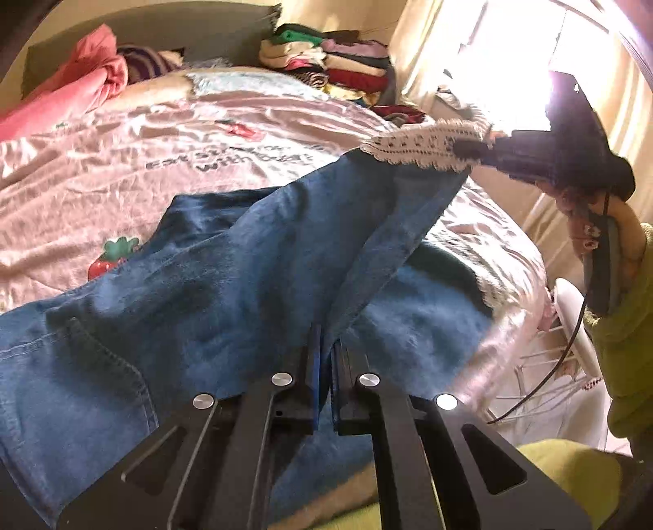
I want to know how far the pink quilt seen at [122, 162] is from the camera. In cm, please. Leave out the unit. 21.1
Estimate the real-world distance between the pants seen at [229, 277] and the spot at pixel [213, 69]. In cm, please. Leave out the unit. 158.8
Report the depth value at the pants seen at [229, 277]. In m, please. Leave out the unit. 0.128
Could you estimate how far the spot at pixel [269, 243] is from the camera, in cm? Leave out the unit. 14.8
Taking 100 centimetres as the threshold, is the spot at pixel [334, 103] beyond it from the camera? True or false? False.
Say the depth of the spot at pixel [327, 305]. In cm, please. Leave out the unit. 13.5
